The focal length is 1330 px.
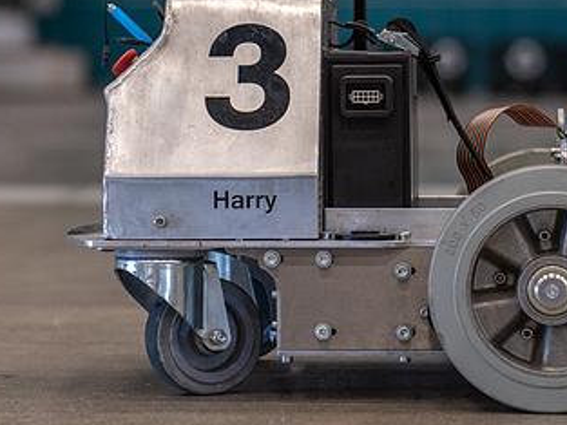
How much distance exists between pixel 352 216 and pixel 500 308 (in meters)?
0.46

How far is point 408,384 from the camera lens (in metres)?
3.73

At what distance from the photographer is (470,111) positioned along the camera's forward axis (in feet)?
82.6

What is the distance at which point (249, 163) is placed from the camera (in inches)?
134

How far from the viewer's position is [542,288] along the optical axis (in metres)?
3.20

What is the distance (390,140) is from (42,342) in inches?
66.7

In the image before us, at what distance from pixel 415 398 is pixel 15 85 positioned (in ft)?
111

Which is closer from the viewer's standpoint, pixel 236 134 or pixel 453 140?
pixel 236 134

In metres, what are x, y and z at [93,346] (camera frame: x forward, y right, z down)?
(4.50, -0.63, 0.44)

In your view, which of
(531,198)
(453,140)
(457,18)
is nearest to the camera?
(531,198)

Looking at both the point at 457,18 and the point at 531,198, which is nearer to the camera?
the point at 531,198

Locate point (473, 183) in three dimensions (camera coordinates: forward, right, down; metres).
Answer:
(3.84, 0.55, -0.08)

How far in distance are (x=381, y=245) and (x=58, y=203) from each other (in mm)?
6265

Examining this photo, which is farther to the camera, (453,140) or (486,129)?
(453,140)

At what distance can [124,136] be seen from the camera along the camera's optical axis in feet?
11.4

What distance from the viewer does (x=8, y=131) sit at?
18.7m

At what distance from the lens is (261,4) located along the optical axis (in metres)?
3.46

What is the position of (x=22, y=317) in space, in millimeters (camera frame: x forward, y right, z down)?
(5114, -973, 393)

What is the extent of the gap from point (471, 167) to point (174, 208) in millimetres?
910

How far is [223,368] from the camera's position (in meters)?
3.63

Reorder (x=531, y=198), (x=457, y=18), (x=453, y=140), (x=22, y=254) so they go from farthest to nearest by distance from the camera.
1. (x=457, y=18)
2. (x=453, y=140)
3. (x=22, y=254)
4. (x=531, y=198)

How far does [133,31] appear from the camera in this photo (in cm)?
357

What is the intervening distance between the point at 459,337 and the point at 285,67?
0.82m
